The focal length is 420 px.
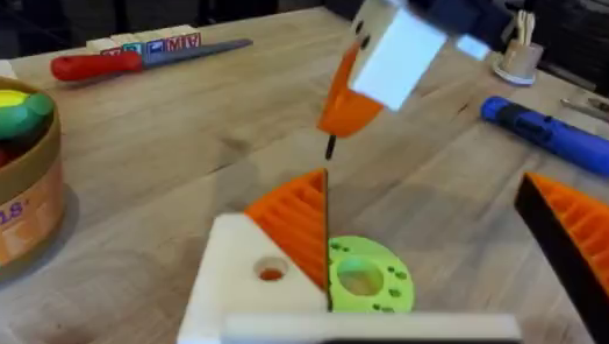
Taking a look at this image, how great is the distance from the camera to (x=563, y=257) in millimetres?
129

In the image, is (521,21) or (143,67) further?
(521,21)

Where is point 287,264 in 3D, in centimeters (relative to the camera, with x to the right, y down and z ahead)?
(-0.4, 2.4, 11.3)

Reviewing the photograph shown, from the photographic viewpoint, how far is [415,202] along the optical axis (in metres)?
0.449

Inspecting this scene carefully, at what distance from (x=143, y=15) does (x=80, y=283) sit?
2.986 meters

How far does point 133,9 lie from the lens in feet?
9.623

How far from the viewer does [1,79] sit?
1.054ft

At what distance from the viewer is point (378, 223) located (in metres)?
0.414

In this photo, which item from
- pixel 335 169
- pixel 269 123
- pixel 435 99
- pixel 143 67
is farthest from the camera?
pixel 435 99

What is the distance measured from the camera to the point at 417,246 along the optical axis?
1.305 ft

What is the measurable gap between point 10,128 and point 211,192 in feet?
0.540

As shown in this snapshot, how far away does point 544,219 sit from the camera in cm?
14.1

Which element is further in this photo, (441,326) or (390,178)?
(390,178)

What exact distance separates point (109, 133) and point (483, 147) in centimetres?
46.5

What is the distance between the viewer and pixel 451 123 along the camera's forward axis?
607mm

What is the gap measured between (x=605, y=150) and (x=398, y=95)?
505 mm

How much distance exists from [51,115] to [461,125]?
19.88 inches

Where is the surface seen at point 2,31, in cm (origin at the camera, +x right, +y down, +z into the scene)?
(-167.8, -77.9, 242.6)

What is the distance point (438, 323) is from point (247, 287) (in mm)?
46

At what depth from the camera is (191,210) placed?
0.388 m

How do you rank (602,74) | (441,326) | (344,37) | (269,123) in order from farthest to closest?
(602,74)
(344,37)
(269,123)
(441,326)

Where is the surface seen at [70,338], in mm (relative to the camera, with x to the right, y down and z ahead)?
(-151, 107, 283)
